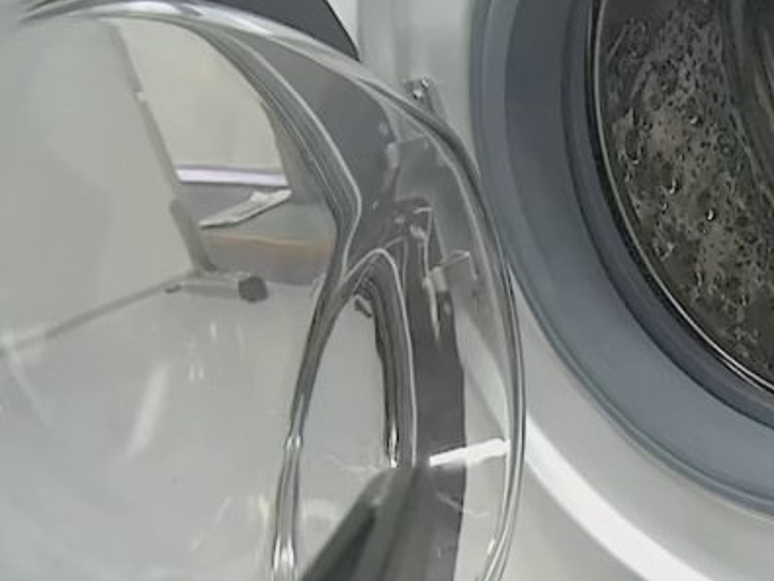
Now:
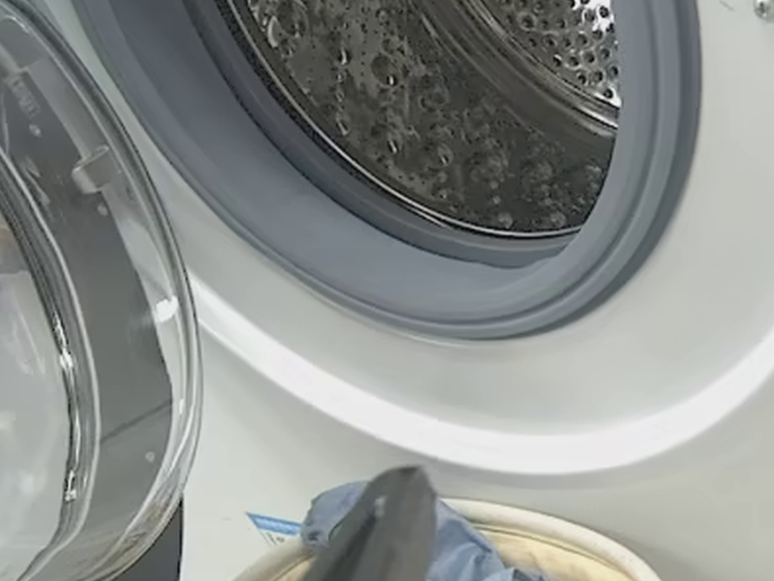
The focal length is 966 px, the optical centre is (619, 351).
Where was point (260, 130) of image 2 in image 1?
[600, 256]
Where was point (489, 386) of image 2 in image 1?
[763, 555]
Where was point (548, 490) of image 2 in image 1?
out of view
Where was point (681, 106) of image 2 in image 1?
out of view
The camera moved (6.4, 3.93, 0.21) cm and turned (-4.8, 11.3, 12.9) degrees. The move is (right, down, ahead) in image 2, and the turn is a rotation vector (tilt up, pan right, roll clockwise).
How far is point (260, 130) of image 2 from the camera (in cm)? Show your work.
Match in image 1: (600, 256)
Lens distortion: small
With the camera's turn undone = (600, 256) rotated by (4.8, -11.3, -12.9) degrees = (375, 199)
Disparity in x = 375 − 260 = 115 px
Pixels from centre = 375 − 619 = -244 px
Depth = (focal length × move right − pixels from centre × move ahead) / disparity = (966 × 6.4 − (-244) × 0.21) / 115 = (6182.4 − (-51.24)) / 115 = 6233.64 / 115 = 54.2 cm
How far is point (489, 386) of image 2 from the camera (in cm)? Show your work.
Match in image 1: (763, 555)
Lens distortion: small
With the camera's turn undone = (763, 555) rotated by (4.8, -11.3, -12.9) degrees = (604, 455)
Disparity in x = 604 − 489 = 115 px
Pixels from centre = 604 − 619 = -15 px
Depth = (focal length × move right − pixels from centre × move ahead) / disparity = (966 × 6.4 − (-15) × 0.21) / 115 = (6182.4 − (-3.15)) / 115 = 6185.55 / 115 = 53.8 cm
